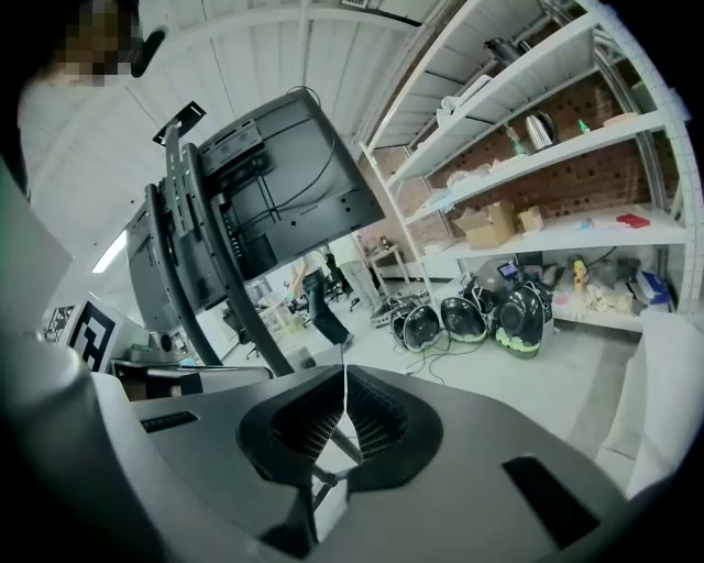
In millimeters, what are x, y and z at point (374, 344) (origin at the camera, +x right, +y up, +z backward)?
(301, -643, -1725)

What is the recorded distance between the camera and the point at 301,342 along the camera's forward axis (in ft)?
9.110

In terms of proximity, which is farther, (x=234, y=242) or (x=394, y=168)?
(x=394, y=168)

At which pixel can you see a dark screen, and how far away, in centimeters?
(275, 186), 45.2 centimeters

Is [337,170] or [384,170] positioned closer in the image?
[337,170]

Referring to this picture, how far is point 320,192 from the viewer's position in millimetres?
452

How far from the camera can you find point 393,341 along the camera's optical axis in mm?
1614

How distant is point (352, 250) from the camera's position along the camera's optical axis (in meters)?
2.268

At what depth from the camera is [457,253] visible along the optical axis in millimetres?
1204

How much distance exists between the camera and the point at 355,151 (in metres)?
2.574

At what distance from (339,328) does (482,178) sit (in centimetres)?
194.7

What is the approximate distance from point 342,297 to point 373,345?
2419 millimetres

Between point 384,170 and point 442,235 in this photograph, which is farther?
point 384,170

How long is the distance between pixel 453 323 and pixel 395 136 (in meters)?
1.873

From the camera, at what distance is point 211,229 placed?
36.0 centimetres

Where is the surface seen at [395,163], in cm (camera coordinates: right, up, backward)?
(70.3, 174.7, -205.0)

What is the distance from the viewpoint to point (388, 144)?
1519 mm

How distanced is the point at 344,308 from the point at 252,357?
2.176 meters
